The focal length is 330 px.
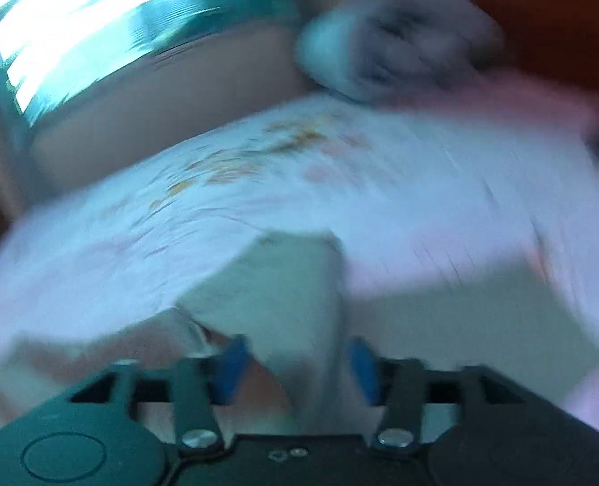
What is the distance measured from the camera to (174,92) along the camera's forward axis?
1.531 metres

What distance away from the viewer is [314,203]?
0.435 m

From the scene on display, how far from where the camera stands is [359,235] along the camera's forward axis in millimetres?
348

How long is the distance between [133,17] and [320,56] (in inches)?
50.94

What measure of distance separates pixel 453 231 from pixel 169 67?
170.2cm

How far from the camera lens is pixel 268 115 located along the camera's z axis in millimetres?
1105

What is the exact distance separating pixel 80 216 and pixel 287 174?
64.1 cm

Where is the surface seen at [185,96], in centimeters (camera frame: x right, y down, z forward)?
(-59.4, -77.8, 155.6)

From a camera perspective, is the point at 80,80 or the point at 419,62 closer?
the point at 419,62

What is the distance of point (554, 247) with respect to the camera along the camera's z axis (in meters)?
0.252

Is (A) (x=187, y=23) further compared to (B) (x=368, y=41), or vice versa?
(A) (x=187, y=23)

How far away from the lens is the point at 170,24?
1521mm

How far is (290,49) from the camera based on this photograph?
158.9 centimetres

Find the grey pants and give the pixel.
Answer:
(290,284)

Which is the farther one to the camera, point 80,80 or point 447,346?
point 80,80

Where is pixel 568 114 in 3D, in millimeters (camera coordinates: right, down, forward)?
(598, -303, 519)

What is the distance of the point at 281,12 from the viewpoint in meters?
1.523

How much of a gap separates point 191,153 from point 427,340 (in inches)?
34.40
